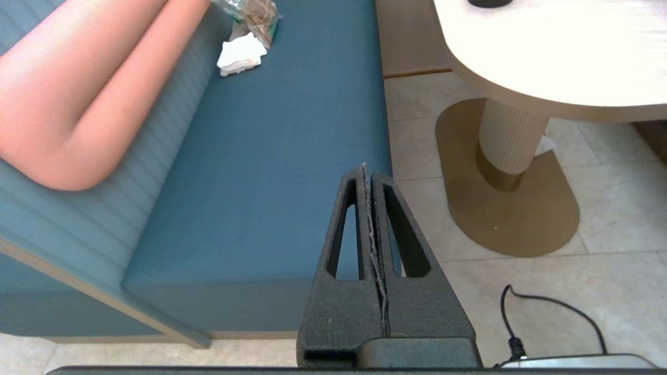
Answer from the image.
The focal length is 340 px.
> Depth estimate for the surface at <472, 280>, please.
around 37.1 inches
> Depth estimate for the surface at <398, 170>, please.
around 47.8 inches
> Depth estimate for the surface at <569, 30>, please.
around 15.7 inches
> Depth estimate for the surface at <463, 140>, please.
around 48.7 inches
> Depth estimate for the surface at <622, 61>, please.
around 13.9 inches
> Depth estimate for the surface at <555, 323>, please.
around 33.5 inches
